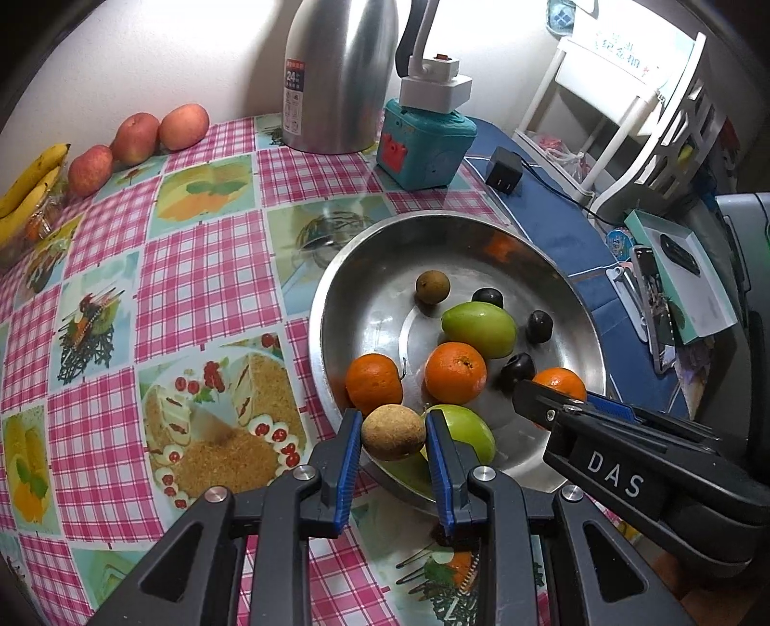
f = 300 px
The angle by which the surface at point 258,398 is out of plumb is 90°.
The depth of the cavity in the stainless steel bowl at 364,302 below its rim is 3.2cm.
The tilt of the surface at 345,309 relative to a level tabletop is 52°.
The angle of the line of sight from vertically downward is 32°.
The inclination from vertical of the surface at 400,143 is 3°.
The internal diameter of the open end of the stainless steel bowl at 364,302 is 21.1cm.
